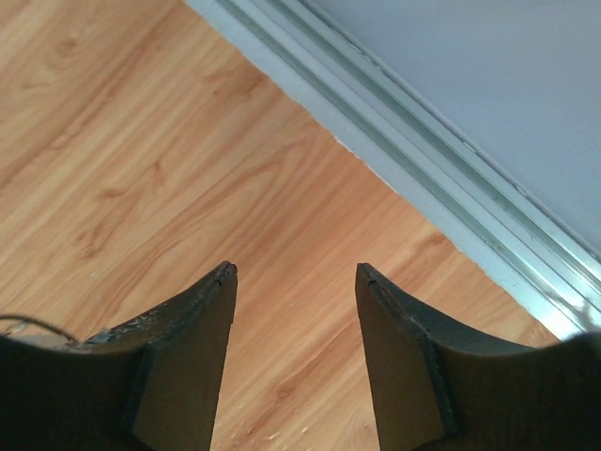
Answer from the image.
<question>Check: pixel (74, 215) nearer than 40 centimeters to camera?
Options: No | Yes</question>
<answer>Yes</answer>
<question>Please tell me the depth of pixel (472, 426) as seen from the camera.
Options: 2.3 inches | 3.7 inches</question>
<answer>2.3 inches</answer>
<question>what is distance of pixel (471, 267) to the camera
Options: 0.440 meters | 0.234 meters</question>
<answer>0.234 meters</answer>
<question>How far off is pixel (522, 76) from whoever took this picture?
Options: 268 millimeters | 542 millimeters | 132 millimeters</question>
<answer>268 millimeters</answer>
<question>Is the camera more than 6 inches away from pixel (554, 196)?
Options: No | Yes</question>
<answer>Yes</answer>
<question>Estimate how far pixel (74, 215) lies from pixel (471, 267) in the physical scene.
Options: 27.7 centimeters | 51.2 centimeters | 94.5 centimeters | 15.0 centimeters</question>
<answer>27.7 centimeters</answer>
